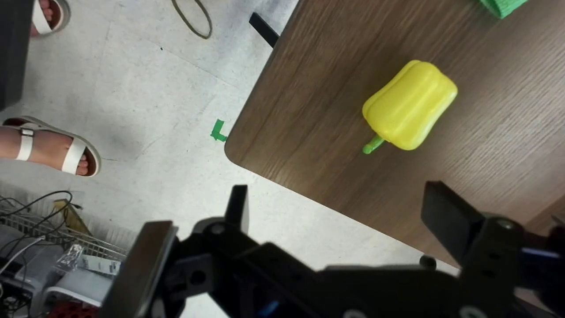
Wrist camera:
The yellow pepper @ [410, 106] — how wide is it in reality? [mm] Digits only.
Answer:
46
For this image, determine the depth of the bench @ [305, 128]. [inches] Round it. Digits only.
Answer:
11
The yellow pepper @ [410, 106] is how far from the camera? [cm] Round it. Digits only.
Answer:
22
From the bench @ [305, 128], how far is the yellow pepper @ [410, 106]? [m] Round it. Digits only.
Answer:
0.09
